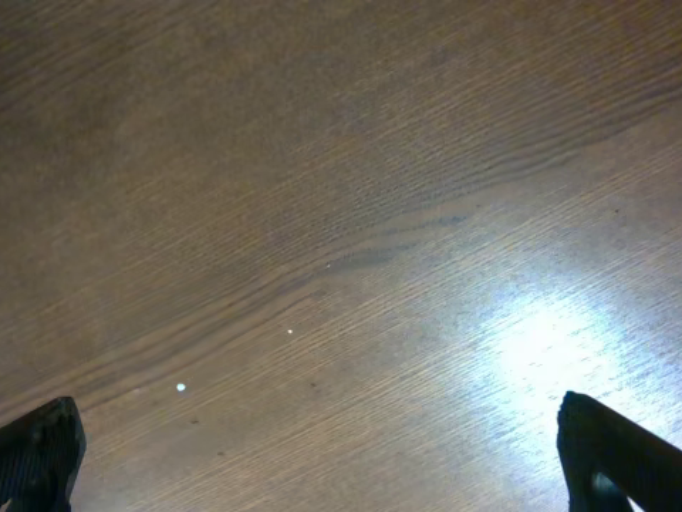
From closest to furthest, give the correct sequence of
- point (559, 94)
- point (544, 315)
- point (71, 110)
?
point (71, 110), point (559, 94), point (544, 315)

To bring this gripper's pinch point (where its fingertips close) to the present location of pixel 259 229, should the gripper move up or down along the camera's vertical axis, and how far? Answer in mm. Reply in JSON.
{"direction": "up", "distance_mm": 50}

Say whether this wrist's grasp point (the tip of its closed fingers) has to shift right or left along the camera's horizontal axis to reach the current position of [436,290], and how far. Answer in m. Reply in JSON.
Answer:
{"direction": "right", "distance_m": 0.065}

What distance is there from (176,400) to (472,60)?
0.867 ft

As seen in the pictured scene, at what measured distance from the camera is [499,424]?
0.306 m

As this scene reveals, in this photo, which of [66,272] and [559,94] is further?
[559,94]

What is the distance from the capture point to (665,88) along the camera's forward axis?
28.4cm

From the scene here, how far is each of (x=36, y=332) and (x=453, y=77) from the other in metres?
0.283

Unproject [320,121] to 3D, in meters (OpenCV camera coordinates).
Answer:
(-0.012, -0.076, 0.260)

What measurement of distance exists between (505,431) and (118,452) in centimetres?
24.6

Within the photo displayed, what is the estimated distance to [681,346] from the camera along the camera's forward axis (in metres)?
0.315

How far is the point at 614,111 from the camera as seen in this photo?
28.2 cm

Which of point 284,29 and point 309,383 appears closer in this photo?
point 284,29

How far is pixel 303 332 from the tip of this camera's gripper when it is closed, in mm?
184

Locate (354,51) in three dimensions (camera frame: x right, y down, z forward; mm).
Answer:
(7, -113, 257)

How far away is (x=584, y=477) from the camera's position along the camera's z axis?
0.090 metres

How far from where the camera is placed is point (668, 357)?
0.315m

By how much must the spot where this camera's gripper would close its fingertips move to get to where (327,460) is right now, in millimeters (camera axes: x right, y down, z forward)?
(-1, 96, 199)

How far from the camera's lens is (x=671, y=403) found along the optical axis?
32.1cm

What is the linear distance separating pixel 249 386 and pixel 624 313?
0.240 meters

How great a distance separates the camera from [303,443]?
29.0cm

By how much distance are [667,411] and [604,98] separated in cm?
20.9

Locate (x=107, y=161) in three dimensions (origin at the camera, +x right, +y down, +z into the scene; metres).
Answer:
(-0.131, -0.053, 0.247)

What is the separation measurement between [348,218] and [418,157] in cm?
5.3

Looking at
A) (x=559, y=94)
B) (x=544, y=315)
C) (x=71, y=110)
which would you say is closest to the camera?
(x=71, y=110)

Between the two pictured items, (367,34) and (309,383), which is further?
(309,383)

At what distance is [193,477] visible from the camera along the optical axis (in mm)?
283
